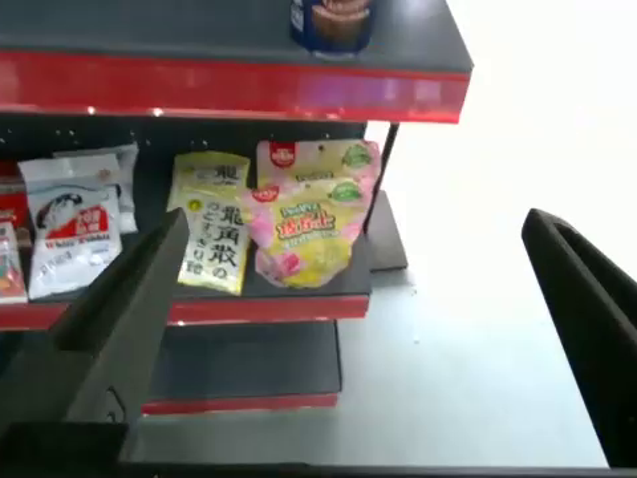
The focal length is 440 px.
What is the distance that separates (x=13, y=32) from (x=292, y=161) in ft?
1.086

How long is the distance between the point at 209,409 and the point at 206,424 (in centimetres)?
3.7

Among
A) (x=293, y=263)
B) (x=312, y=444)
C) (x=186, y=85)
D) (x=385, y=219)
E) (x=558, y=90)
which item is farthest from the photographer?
(x=558, y=90)

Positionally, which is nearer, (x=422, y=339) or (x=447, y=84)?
(x=447, y=84)

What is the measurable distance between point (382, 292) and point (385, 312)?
58 millimetres

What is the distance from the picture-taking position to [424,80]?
0.328 m

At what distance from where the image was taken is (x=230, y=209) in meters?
0.713

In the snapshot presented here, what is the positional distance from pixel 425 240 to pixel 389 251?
0.392 ft

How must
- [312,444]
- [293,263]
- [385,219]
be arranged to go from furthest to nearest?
[385,219], [312,444], [293,263]

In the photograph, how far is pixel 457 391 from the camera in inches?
42.33

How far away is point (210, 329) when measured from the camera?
1.014 m

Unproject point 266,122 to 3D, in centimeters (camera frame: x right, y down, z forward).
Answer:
(-8.9, -19.9, 74.6)

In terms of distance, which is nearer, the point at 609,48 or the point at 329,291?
the point at 329,291

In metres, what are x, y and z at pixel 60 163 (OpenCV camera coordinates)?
(-0.398, -0.116, 0.670)

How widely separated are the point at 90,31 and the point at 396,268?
1.041 m

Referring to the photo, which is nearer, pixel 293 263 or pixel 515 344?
pixel 293 263

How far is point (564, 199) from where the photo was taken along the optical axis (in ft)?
4.771

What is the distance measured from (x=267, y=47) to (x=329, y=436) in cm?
91.5

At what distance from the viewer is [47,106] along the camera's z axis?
0.979ft

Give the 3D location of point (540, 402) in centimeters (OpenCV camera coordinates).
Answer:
(55.4, 40.8, 107.3)

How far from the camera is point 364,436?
3.310 ft

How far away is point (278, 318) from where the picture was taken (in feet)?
2.283

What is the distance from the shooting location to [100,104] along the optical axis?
0.984 ft
